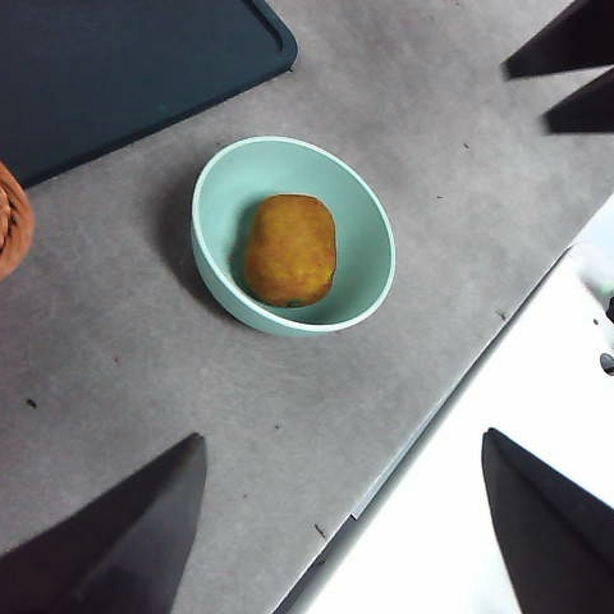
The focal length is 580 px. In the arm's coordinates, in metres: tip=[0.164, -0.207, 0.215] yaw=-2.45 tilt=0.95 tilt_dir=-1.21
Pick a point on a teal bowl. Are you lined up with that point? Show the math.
Teal bowl: pixel (257, 166)
Spot straight below the gripper: (178, 558)
Offset right in the image ≈ 0.009 m
Offset up in the image ≈ 0.211 m
Image right, in the arm's axes = (cos(yaw), sin(yaw)) = (cos(-2.45), sin(-2.45)) = (-0.770, -0.638)
Image up, in the arm's axes = (-sin(yaw), cos(yaw)) = (0.638, -0.770)
Move = offset right × image right + offset up × image up = 0.009 × (-0.770, -0.638) + 0.211 × (0.638, -0.770) = (0.128, -0.168) m
Target = tip + move = (0.164, -0.207) + (0.128, -0.168) = (0.292, -0.375) m
Distance to move = √(0.128² + (-0.168)²) = 0.211 m
Lined up (within 0.02 m)? 0.211 ≥ 0.02, so no
